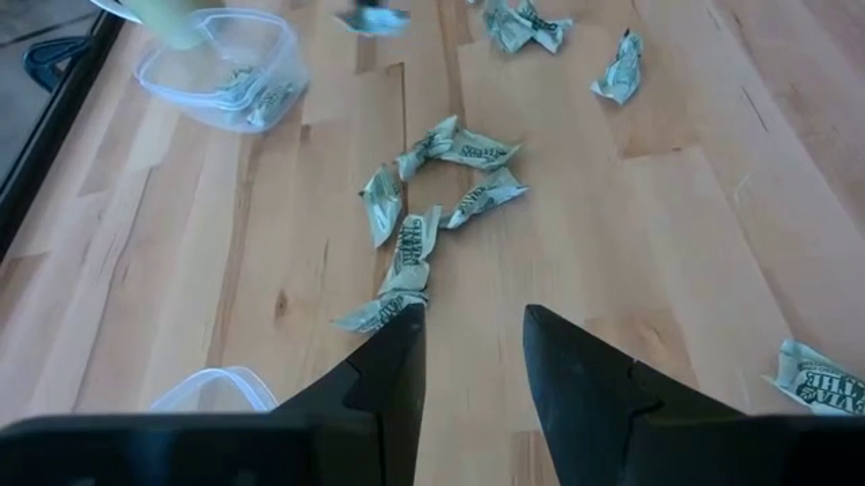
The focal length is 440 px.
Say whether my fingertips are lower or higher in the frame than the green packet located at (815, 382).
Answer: higher
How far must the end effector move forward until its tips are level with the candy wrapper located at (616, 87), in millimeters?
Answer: approximately 195 mm
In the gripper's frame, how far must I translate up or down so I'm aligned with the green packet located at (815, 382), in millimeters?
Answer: 55 mm down
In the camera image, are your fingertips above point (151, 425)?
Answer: yes
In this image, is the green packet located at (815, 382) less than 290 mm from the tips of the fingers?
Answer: yes
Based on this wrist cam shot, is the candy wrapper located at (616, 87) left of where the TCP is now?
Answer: no
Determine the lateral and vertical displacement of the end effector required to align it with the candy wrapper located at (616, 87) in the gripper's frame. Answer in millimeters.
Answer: 102 mm to the right; 57 mm up
